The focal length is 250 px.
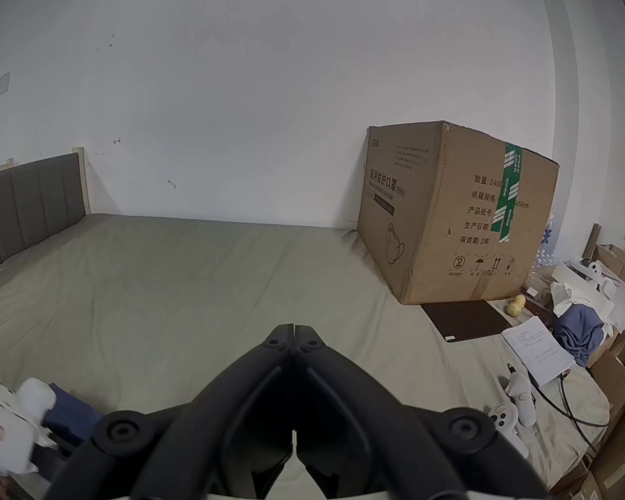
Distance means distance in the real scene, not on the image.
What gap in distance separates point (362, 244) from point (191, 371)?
818 mm

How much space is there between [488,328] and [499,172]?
0.42 m

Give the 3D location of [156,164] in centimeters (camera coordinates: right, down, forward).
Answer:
(-76.2, -40.4, 100.1)

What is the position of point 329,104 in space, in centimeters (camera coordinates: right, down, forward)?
(8.7, -63.9, 97.0)

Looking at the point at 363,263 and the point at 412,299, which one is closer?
the point at 412,299

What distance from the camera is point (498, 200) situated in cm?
56.0

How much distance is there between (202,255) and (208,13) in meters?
1.10

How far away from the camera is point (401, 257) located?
2.321 ft

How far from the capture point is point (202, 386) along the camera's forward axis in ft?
1.21

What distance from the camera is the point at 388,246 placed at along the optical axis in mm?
810

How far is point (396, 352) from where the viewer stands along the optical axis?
19.81 inches

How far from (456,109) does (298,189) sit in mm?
925

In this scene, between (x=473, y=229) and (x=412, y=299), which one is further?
(x=412, y=299)

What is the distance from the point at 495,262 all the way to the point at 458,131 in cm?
41.8

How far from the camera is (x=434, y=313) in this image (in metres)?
0.64

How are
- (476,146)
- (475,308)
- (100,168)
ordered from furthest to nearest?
(100,168)
(475,308)
(476,146)

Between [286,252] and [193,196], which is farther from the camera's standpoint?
[193,196]

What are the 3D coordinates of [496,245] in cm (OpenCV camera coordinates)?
(55.0, 0.2, 62.0)

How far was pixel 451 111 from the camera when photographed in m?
1.00

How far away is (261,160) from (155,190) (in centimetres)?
57.2

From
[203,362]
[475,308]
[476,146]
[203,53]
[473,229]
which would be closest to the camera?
[203,362]

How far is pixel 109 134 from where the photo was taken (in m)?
0.89

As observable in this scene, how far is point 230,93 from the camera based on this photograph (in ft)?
2.97
